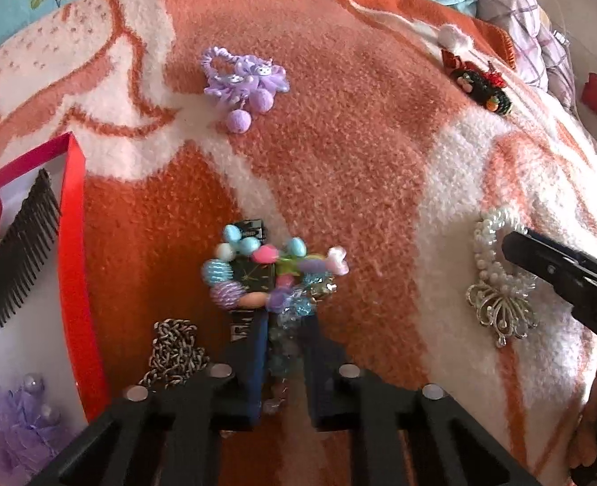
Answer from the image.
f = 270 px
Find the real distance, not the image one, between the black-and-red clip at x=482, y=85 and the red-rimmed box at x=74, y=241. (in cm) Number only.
37.3
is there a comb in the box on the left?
yes, there's a black comb in it.
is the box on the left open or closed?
it's open.
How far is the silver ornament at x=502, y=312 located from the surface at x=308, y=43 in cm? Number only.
27.4
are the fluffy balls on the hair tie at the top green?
no, they're purple.
